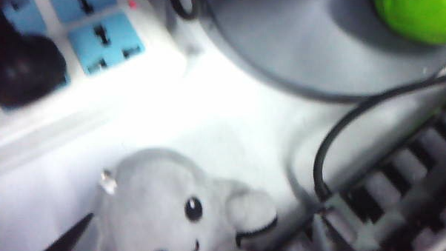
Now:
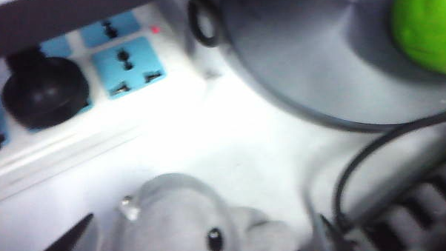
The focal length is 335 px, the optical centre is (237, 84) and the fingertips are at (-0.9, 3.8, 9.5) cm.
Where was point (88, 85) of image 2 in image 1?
[65, 62]
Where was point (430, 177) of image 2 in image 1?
[408, 143]
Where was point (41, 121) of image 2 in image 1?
[17, 99]
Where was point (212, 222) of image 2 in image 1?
[190, 192]
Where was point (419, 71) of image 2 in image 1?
[401, 41]
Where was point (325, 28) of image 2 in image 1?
out of view
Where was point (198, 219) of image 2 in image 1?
[175, 189]
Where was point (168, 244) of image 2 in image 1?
[145, 215]
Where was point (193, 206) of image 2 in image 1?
[171, 176]
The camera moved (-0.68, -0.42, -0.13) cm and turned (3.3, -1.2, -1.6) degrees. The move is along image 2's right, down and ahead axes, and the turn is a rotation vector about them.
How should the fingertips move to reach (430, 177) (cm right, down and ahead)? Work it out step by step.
Same point in image 1: (408, 143)
Lens distortion: small
Corrected for the turn = (408, 143) rotated by (-3.3, 1.2, 1.6) degrees = (417, 169)
Shift in x = 417 - 430 = -13 px
Pixels from centre = 417 - 237 = 180 px
Depth = (focal length * move right - pixels from centre * move ahead) / shift = (335 * (-0.68) - 180 * (-0.13)) / (-13) = (-227.8 - (-23.4)) / (-13) = -204.4 / (-13) = 15.7 cm
Right of the camera = (x - centre x) * depth / focal length = (430 - 237) * 15.7 / 335 = 9.0 cm
Down from the camera = (y - centre y) * depth / focal length = (177 - 84) * 15.7 / 335 = 4.4 cm
From the fingertips = (right, down, depth) - fingertips = (9.0, 4.4, 15.7) - (-0.9, 3.8, 9.5) = (9.9, 0.6, 6.2) cm
Between the fingers? no
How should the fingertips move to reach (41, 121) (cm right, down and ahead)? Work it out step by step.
Same point in image 1: (17, 99)
Lens distortion: small
Corrected for the turn = (17, 99) rotated by (-3.3, 1.2, 1.6) degrees = (26, 112)
Shift in x = 26 - 41 = -15 px
Pixels from centre = 26 - 237 = -211 px
Depth = (focal length * move right - pixels from centre * move ahead) / shift = (335 * (-0.68) - (-211) * (-0.13)) / (-15) = (-227.8 - 27.43) / (-15) = -255.23 / (-15) = 17.0 cm
Right of the camera = (x - centre x) * depth / focal length = (41 - 237) * 17.0 / 335 = -9.9 cm
Down from the camera = (y - centre y) * depth / focal length = (121 - 84) * 17.0 / 335 = 1.9 cm
From the fingertips = (right, down, depth) - fingertips = (-9.9, 1.9, 17.0) - (-0.9, 3.8, 9.5) = (-9.0, -1.9, 7.5) cm
Between the fingers? no
